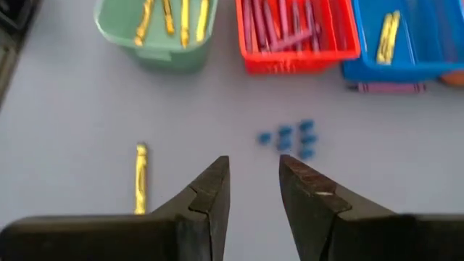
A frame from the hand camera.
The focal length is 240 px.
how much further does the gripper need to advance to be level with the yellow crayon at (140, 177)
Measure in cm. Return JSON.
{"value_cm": 10.0}

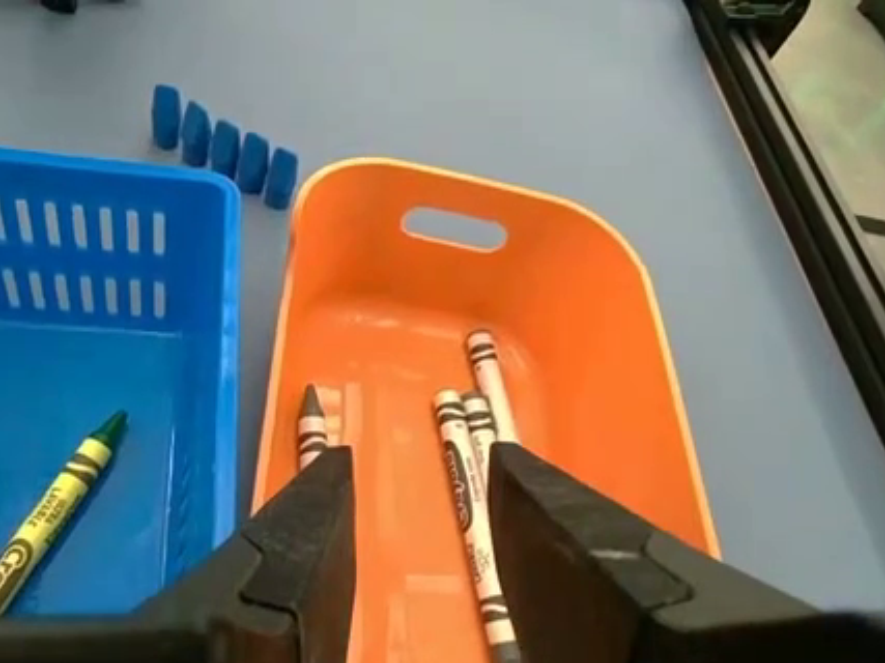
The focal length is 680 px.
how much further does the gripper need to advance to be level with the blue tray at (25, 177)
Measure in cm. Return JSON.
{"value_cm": 8.1}

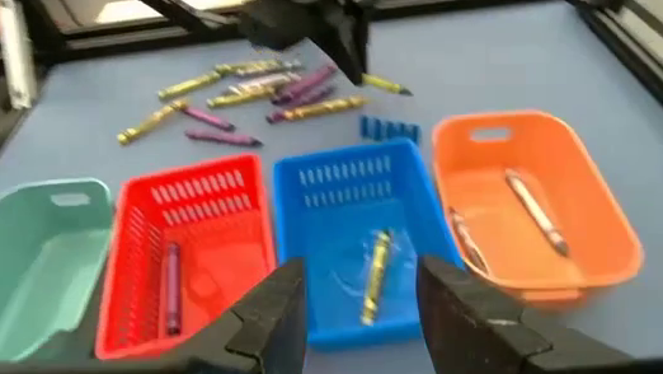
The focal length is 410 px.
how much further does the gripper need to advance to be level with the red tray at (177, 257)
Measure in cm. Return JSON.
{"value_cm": 20.9}

